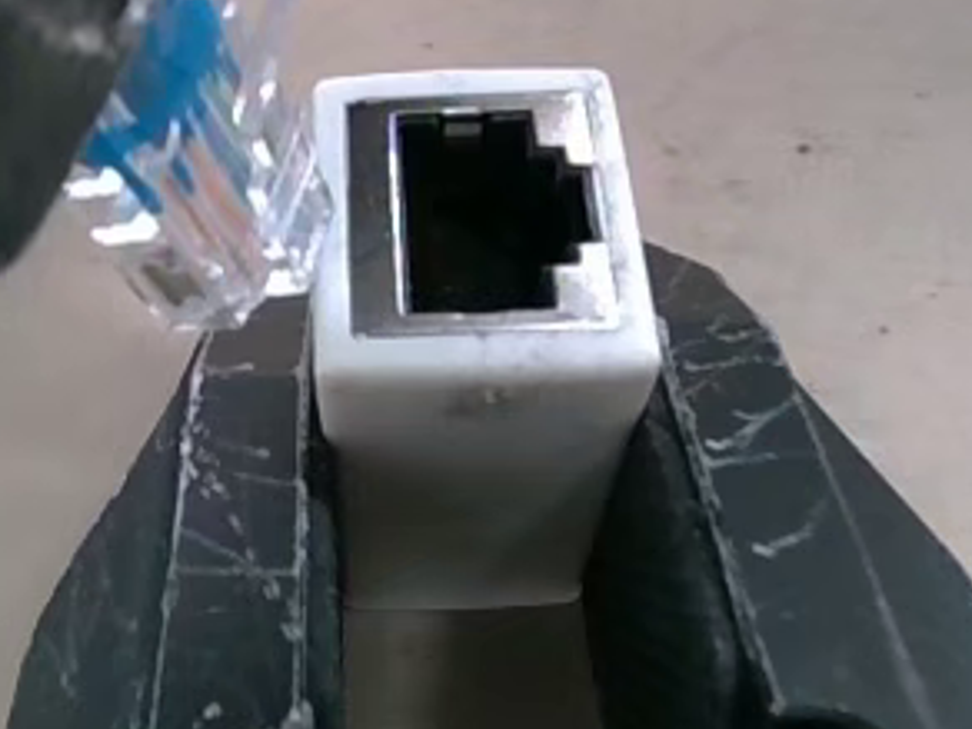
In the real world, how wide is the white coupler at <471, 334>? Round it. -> 2 cm
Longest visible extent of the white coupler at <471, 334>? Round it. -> 3 cm
